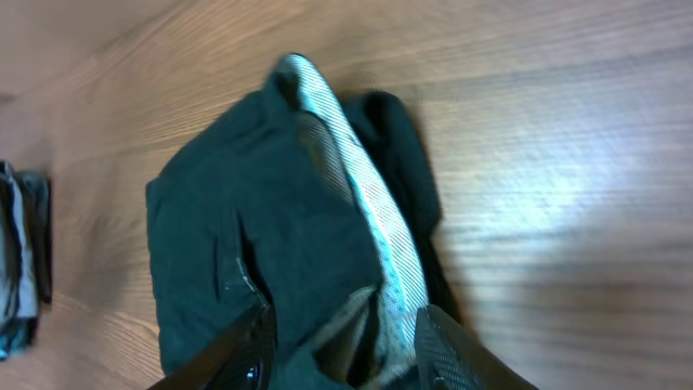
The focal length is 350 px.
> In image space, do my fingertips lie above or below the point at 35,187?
Below
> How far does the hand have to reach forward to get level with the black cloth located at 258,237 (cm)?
About 13.6 centimeters
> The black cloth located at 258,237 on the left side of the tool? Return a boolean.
True
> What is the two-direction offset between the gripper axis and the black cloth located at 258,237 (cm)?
Left 6.0 centimeters / down 5.8 centimeters
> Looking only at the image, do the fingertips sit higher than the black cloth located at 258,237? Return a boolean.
False
